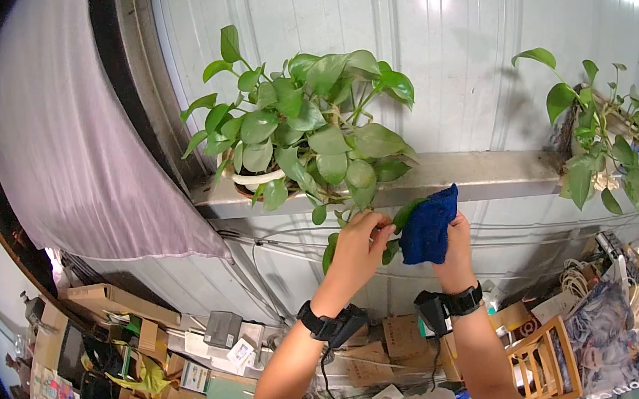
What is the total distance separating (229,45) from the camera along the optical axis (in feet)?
0.631

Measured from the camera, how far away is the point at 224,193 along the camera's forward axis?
18.93 inches

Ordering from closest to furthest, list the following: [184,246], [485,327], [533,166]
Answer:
[485,327] < [533,166] < [184,246]

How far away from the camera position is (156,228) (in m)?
0.542

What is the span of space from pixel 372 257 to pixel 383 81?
0.719 feet

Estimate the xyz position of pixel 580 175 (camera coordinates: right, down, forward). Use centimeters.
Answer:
(34.2, -3.5, 21.2)

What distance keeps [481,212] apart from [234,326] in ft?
3.724

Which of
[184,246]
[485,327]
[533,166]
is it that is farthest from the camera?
[184,246]

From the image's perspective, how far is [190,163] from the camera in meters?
0.553

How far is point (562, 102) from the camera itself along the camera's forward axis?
21.2cm

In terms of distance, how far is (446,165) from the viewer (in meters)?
0.424

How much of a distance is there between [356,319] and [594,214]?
3.132 feet

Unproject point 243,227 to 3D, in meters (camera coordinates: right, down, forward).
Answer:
(-0.201, 0.072, 0.662)

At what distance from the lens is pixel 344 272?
1.020 feet

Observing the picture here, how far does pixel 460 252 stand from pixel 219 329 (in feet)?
3.772

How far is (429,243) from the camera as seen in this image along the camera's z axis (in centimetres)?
31.8

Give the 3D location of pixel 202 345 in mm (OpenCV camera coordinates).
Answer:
(-639, 741, 1098)

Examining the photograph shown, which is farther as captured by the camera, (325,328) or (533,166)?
(533,166)

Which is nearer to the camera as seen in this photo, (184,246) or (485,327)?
(485,327)

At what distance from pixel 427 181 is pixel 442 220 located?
0.112 meters

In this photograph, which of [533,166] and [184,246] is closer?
[533,166]

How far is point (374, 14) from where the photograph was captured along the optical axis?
0.321m

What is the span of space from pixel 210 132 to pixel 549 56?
455mm
